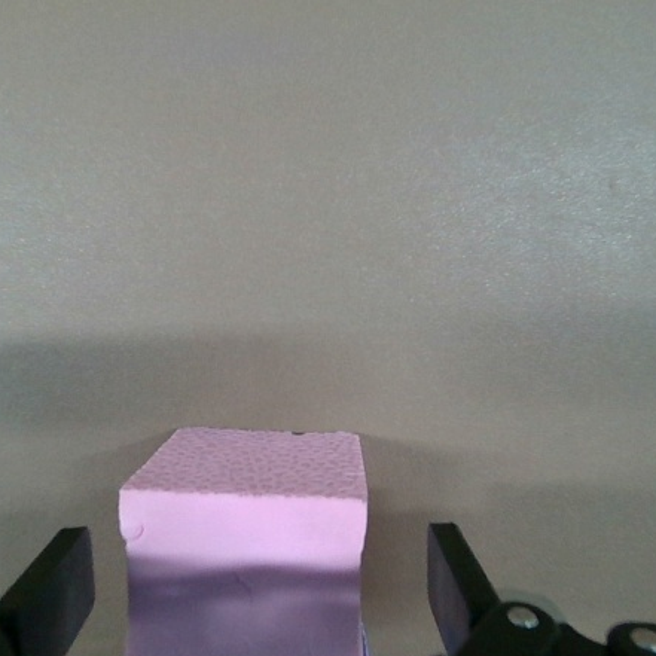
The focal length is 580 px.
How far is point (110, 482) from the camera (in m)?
0.190
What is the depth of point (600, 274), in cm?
18.0
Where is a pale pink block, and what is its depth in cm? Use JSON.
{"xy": [244, 499], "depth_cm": 12.4}
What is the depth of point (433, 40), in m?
0.179
